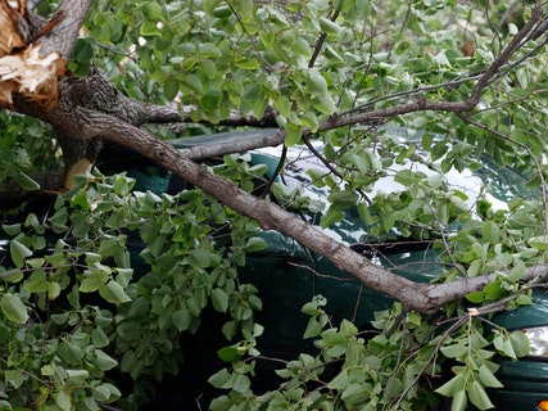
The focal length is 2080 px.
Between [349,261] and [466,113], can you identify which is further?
[466,113]

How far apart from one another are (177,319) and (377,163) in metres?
1.14

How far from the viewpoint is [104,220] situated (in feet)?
26.0

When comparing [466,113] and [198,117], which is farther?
[466,113]

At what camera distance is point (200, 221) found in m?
8.13

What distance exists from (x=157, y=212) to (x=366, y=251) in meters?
1.08

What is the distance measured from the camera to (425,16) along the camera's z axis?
32.6 ft

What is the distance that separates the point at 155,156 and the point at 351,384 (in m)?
1.16

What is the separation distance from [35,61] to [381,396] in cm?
212

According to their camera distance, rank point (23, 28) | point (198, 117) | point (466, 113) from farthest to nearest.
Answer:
point (466, 113) → point (198, 117) → point (23, 28)

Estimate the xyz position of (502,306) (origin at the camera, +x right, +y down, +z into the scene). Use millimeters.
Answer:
(767, 338, 6986)

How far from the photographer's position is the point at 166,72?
263 inches

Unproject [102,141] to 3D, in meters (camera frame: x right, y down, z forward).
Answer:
(-0.85, -0.31, 10.23)

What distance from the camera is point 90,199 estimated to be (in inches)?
305

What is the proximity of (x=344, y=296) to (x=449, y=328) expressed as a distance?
1609mm

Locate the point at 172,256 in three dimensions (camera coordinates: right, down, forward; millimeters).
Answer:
(-400, 200, 8208)

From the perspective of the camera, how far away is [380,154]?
27.7 ft

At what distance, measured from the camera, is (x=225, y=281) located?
8.28 metres

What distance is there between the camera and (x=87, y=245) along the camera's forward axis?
24.7 ft

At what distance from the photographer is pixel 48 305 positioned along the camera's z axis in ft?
29.4

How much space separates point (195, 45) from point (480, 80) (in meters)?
1.64

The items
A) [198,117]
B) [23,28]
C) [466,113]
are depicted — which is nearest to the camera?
[23,28]

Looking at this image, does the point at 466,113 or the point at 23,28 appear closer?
the point at 23,28
